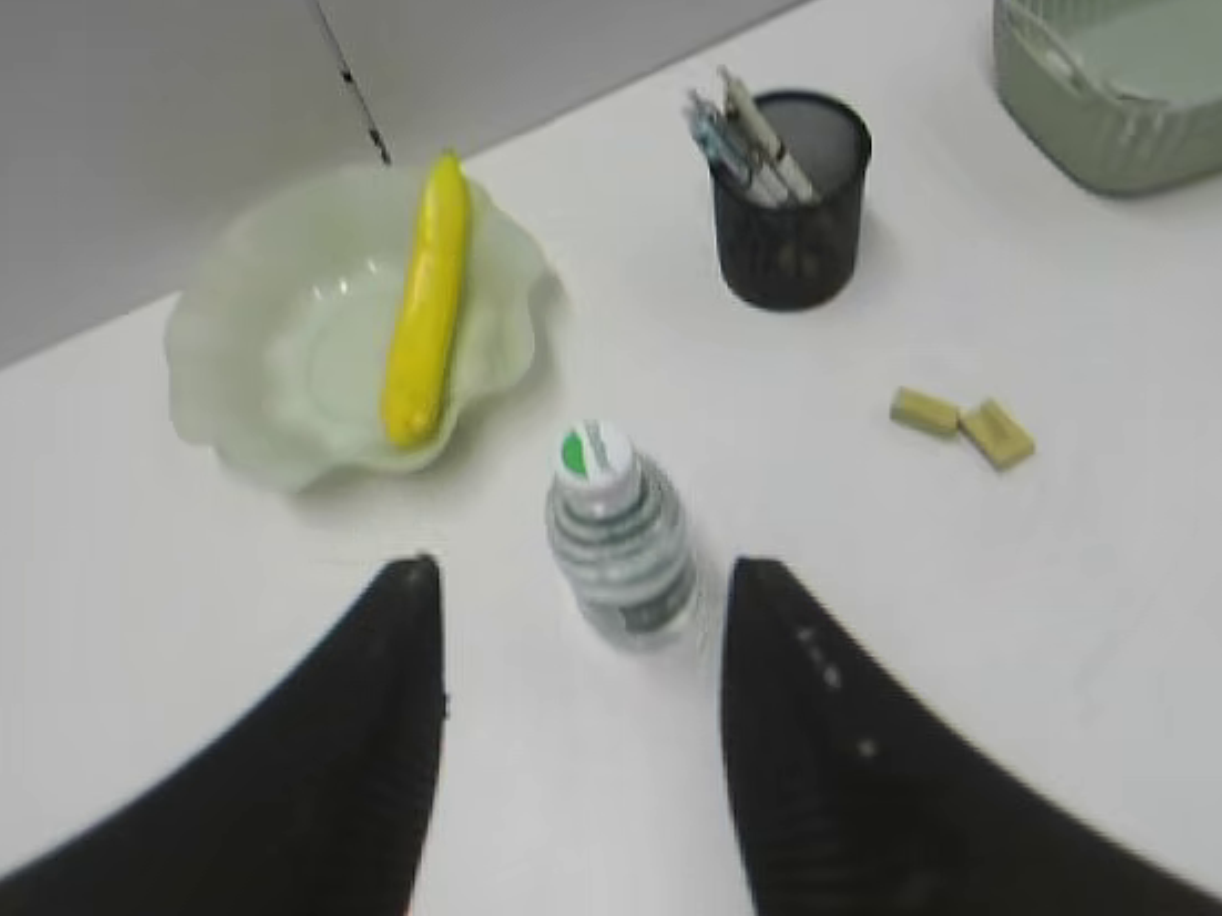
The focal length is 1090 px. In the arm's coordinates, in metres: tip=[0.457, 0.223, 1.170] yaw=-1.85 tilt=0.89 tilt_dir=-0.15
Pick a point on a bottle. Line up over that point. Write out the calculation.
Bottle: at (624, 540)
Where the gripper would land: (713, 889)
Offset right in the picture ≈ -0.022 m
Offset up in the picture ≈ 0.114 m
Picture right, in the arm's axes = (cos(yaw), sin(yaw)) = (cos(-1.85), sin(-1.85)) = (-0.276, -0.961)
Picture up, in the arm's axes = (-sin(yaw), cos(yaw)) = (0.961, -0.276)
Move = offset right × picture right + offset up × picture up = -0.022 × (-0.276, -0.961) + 0.114 × (0.961, -0.276) = (0.116, -0.010) m
Goal = tip + move = (0.457, 0.223) + (0.116, -0.010) = (0.573, 0.213) m
Length of the move = √(0.116² + (-0.010)²) = 0.116 m
Lined up before the move (within 0.02 m)? 0.116 ≥ 0.02, so no
